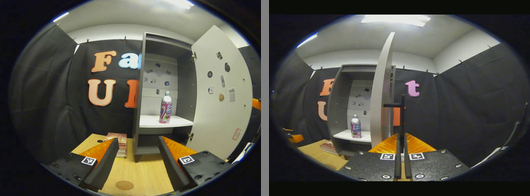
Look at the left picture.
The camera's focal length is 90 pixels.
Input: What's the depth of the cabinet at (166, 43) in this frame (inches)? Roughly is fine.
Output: Maybe 17 in.
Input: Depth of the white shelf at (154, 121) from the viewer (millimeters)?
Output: It's about 458 mm away.
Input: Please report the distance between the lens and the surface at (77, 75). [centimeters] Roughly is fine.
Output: Roughly 84 cm.
